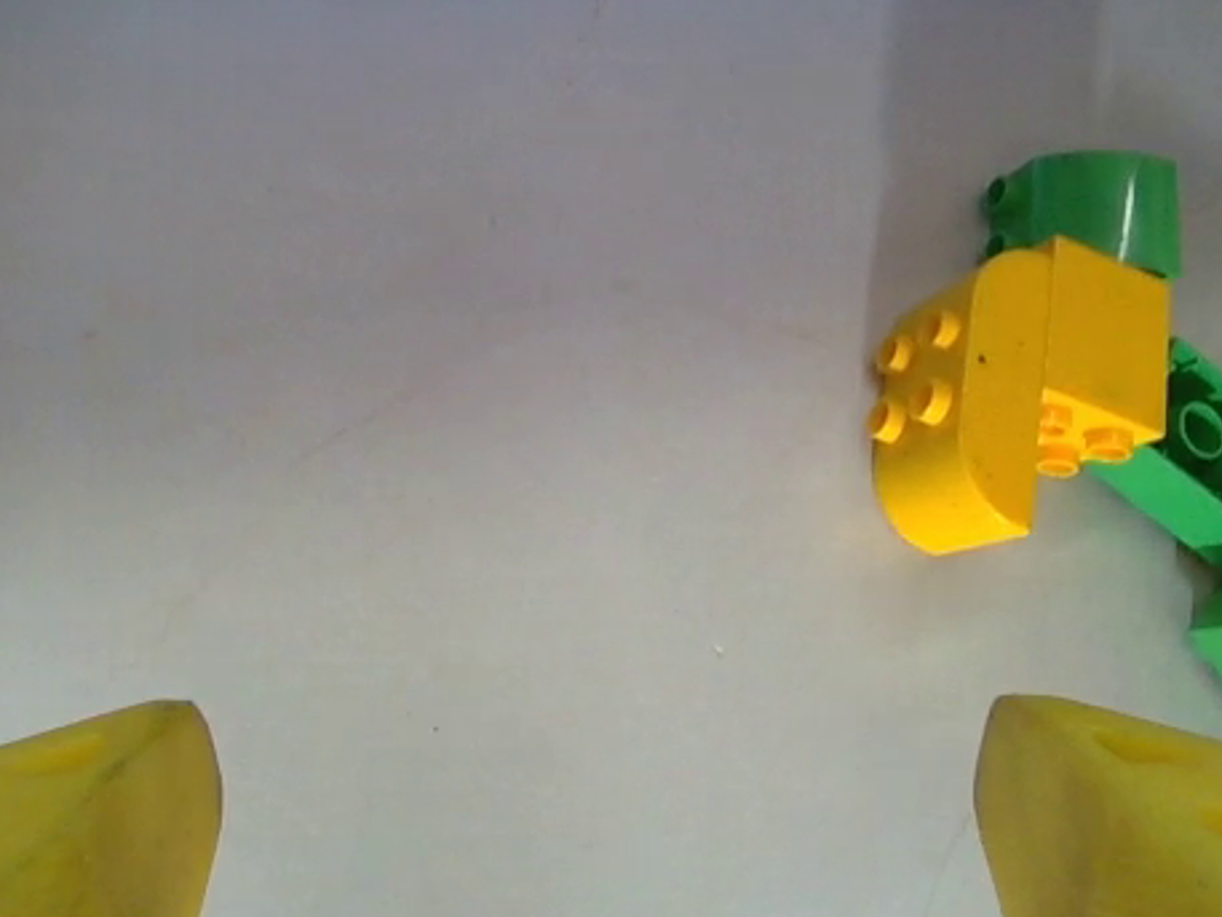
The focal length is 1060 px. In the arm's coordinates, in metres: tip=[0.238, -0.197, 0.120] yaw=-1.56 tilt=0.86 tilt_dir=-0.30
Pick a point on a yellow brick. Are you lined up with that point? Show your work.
Yellow brick: pixel (1006, 391)
Where the gripper would land, going straight down: (397, 754)
Error right in the picture: about 0.116 m
Error up in the picture: about 0.070 m
Picture right, in the arm's axes = (cos(yaw), sin(yaw)) = (cos(-1.56), sin(-1.56)) = (0.011, -1.000)
Picture up, in the arm's axes = (-sin(yaw), cos(yaw)) = (1.000, 0.011)
Move = error right * picture right + error up * picture up = 0.116 * (0.011, -1.000) + 0.070 * (1.000, 0.011) = (0.071, -0.115) m
Target = tip + move = (0.238, -0.197) + (0.071, -0.115) = (0.309, -0.312) m
Distance to move = sqrt(0.071^2 + (-0.115)^2) = 0.135 m
Lined up (within 0.02 m)? 0.135 >= 0.02, so no
